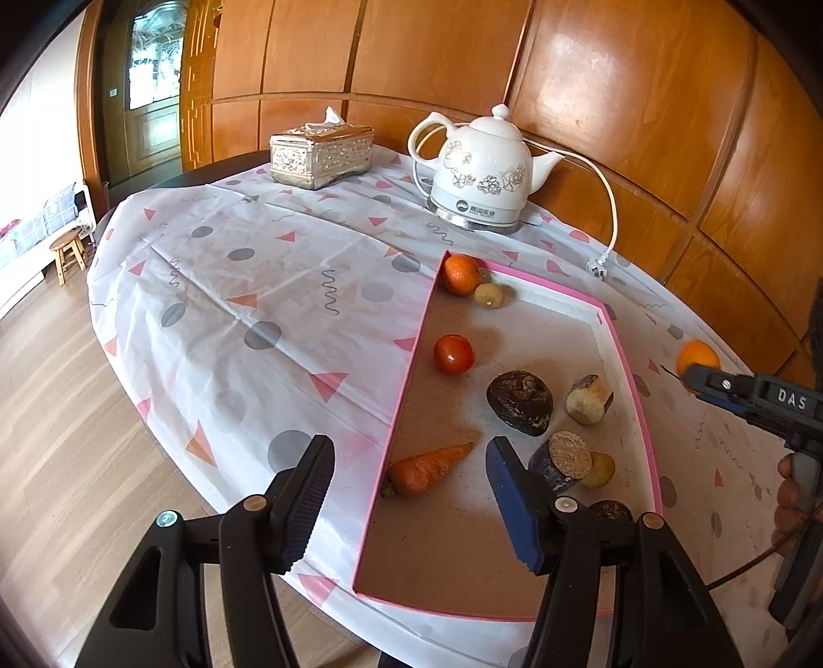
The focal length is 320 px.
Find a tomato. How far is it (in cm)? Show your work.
Location: (452, 349)
Edges: (433, 354), (473, 354)
Apparent size = 473 - 433 = 40 px
Actual size: about 2.8 cm
Depth = focal length * actual size / apparent size = 320 * 2.8 / 40 = 22.4 cm
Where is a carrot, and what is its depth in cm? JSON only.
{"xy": [410, 476], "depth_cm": 14.9}
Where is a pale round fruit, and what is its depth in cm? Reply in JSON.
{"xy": [489, 295], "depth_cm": 27.2}
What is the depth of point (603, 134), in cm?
34.3
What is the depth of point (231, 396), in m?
0.185
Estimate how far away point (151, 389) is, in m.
0.190
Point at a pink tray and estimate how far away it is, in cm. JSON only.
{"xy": [438, 551], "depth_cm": 14.2}
